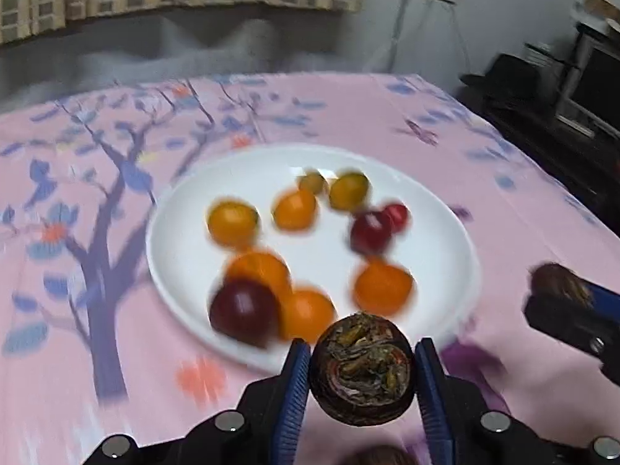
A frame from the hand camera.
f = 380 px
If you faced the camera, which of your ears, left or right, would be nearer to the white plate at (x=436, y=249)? left
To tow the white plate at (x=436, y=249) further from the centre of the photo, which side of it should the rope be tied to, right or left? right
